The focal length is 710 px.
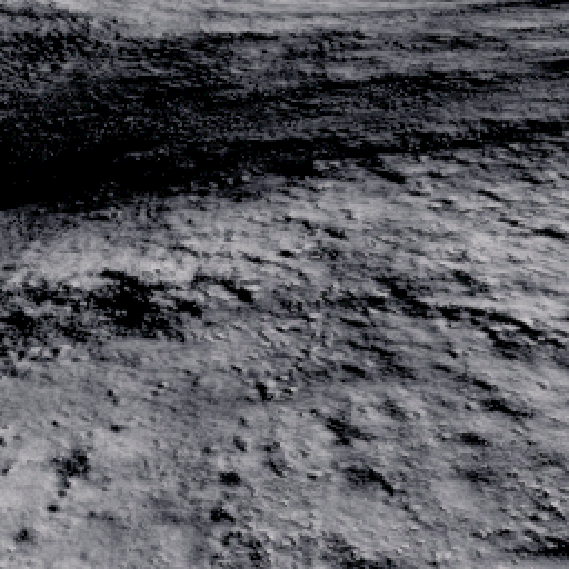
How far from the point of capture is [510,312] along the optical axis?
649 inches

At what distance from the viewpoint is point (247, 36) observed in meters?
80.3

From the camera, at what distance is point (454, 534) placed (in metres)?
9.23

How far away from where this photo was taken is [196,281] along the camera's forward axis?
24.1 meters

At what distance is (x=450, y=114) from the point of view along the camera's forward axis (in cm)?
4144

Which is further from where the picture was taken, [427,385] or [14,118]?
[14,118]

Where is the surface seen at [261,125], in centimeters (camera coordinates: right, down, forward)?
(-86, -912, 4747)

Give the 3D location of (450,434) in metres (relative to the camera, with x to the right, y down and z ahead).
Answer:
(2.84, 2.55, 11.86)

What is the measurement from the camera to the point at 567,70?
153ft

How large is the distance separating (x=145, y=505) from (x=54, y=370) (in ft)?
26.2

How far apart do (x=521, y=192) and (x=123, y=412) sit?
56.6 ft

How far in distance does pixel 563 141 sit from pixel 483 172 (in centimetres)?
520

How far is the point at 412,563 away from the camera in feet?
29.1

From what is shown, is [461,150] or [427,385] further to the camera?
[461,150]

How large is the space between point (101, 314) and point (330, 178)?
47.8ft

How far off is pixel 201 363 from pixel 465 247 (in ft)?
29.7

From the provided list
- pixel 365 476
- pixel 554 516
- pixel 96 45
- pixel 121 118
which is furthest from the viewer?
pixel 96 45

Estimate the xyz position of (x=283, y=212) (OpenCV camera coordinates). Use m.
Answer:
(0.21, -2.67, 30.41)

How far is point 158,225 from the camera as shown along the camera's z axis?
33.2m

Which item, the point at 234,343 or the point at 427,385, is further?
the point at 234,343

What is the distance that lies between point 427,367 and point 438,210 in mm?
12567

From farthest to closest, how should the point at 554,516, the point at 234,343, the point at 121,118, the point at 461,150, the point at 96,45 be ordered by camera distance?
the point at 96,45 → the point at 121,118 → the point at 461,150 → the point at 234,343 → the point at 554,516

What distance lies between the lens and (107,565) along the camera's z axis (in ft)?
34.2
